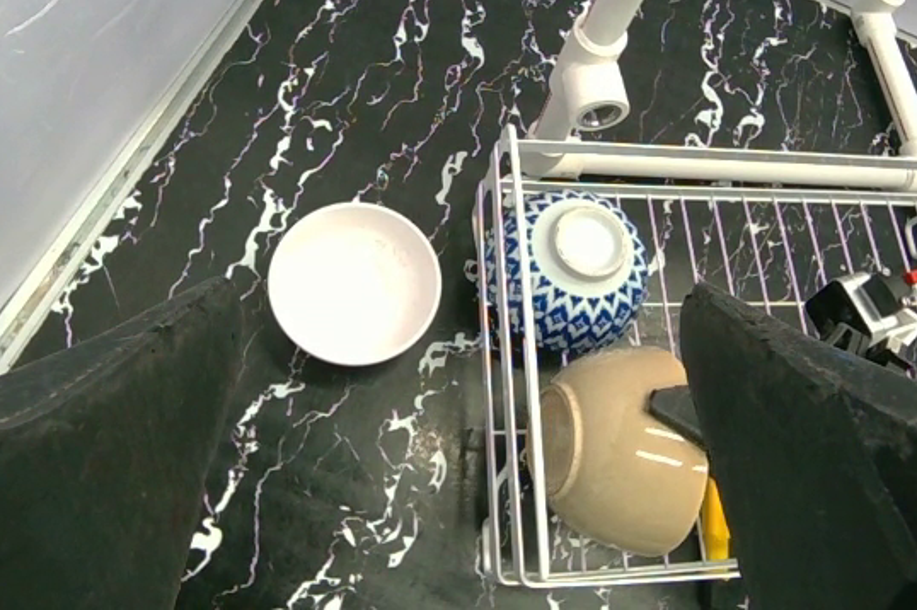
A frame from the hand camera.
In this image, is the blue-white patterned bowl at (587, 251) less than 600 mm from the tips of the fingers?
Yes.

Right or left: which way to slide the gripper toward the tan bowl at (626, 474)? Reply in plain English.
Right, I think.

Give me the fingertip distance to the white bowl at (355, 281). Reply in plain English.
Roughly 378 mm.

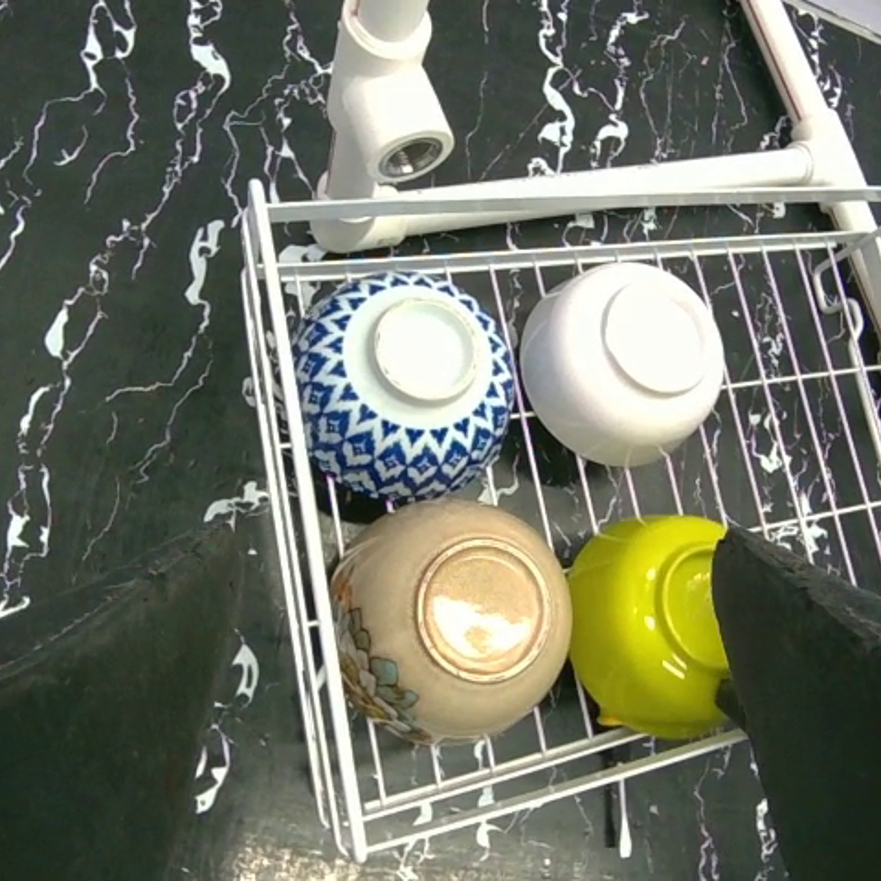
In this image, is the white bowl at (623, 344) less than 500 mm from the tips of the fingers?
Yes.

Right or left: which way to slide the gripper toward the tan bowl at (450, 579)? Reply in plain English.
Left, I think.

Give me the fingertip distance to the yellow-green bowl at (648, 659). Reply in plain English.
Roughly 229 mm.

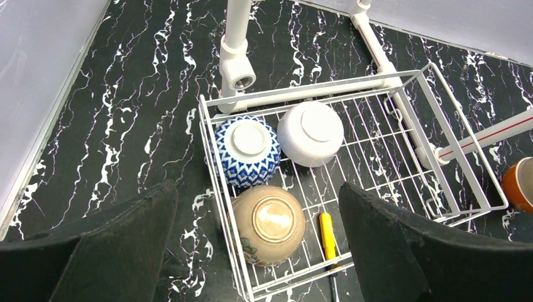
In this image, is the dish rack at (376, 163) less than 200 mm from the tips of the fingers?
No.

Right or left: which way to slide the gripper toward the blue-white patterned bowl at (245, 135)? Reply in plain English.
Left, I think.

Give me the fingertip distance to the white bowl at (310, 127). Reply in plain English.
Roughly 277 mm.

